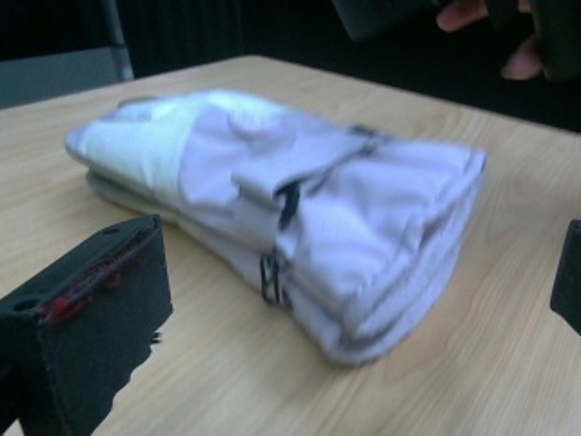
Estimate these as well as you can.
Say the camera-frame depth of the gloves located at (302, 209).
That's 7.0 inches.
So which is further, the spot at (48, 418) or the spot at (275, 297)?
It would be the spot at (275, 297).
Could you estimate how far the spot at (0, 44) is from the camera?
I'd estimate 51.1 inches.
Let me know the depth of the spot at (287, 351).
That's 7.1 inches.
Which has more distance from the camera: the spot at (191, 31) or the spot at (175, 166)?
The spot at (191, 31) sits farther back.
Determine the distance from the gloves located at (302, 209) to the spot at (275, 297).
approx 1.9 inches
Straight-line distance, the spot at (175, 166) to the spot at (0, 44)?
~57.6 inches
